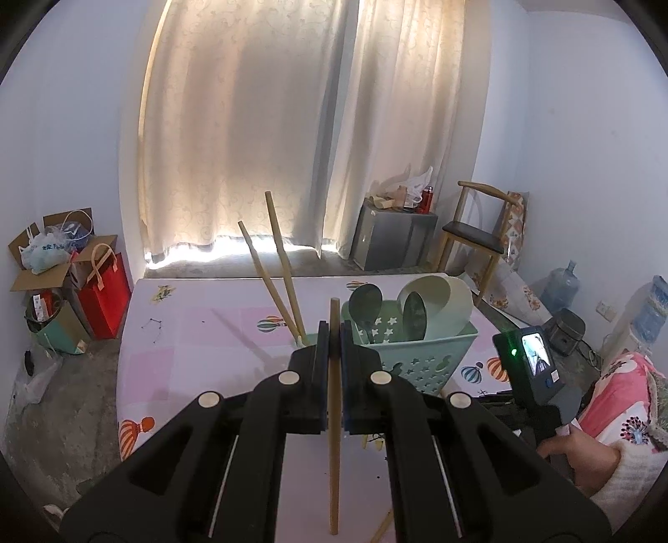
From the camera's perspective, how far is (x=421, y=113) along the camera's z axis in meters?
1.566

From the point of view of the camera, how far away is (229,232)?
1568mm

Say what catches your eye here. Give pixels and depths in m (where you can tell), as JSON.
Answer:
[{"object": "wooden chair", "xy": [476, 242], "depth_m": 1.315}, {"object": "table", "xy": [200, 334], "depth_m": 0.356}, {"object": "wooden chopstick", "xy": [334, 438]}, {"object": "green utensil basket", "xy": [422, 359], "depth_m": 0.226}, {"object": "pale bowl", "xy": [442, 301], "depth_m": 0.249}]

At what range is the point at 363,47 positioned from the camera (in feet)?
3.801

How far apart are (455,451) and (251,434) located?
55 millimetres

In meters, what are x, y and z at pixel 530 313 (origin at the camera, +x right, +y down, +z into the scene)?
(1.251, 0.311, 1.283)

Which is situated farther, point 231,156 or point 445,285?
point 231,156

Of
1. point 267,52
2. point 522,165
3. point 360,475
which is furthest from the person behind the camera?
point 522,165

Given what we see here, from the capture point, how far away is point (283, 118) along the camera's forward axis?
1302 millimetres

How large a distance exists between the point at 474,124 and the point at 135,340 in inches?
80.74

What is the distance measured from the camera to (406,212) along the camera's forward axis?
1.603 meters

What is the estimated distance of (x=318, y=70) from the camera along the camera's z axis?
1.196m

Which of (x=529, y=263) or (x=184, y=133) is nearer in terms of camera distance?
(x=184, y=133)

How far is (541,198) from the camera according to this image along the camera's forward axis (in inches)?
59.36

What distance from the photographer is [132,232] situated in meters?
1.027

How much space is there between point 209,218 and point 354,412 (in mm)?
1624

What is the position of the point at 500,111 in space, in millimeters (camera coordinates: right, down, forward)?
(1225, -1145, 1356)

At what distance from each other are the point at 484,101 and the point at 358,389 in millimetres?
1981
